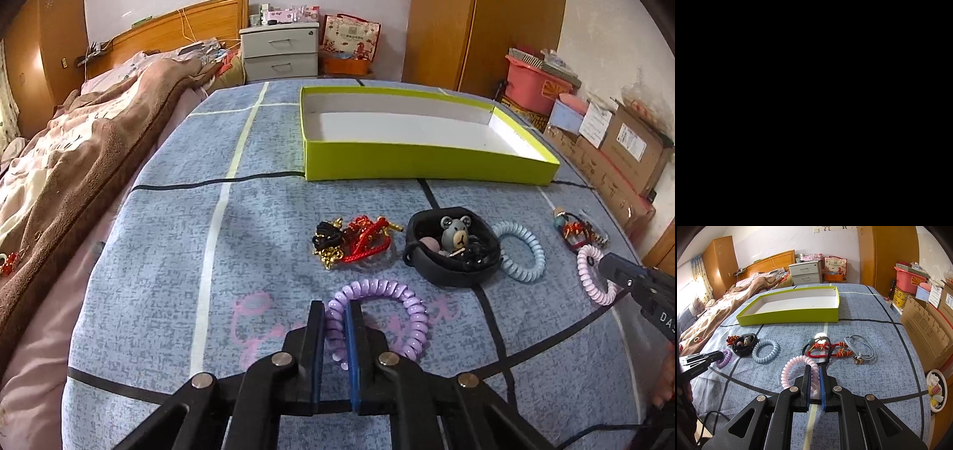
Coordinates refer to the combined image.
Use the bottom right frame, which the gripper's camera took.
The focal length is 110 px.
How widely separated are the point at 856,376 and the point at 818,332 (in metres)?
0.106

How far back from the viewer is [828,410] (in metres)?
0.061

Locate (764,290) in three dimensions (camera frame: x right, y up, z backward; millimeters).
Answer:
(-459, 475, -826)

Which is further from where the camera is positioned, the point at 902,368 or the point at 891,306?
the point at 891,306

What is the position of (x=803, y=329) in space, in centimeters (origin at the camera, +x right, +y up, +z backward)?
(-2.0, 2.4, -20.6)

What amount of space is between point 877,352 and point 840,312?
0.127m

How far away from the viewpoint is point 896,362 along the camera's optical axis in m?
0.125

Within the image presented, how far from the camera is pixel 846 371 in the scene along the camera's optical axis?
5.28 inches

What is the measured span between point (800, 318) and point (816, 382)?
137 mm

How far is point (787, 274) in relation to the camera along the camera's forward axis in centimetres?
129.2

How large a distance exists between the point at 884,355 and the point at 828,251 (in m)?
1.802

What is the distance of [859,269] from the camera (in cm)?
132.4

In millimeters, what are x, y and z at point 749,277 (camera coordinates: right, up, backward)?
(-1216, 1212, -1455)

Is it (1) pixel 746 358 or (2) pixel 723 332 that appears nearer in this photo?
(1) pixel 746 358

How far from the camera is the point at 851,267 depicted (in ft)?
4.378

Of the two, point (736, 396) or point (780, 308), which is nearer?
point (736, 396)

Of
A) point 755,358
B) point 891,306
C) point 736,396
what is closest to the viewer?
point 736,396

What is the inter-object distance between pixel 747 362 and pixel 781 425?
0.160 meters

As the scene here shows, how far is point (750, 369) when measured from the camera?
0.490 feet

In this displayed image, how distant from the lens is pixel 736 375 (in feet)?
0.462

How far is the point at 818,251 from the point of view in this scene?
48.68 inches

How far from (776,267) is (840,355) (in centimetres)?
197.1

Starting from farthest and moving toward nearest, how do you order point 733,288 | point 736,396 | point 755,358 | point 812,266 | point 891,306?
point 733,288 > point 812,266 > point 891,306 > point 755,358 > point 736,396
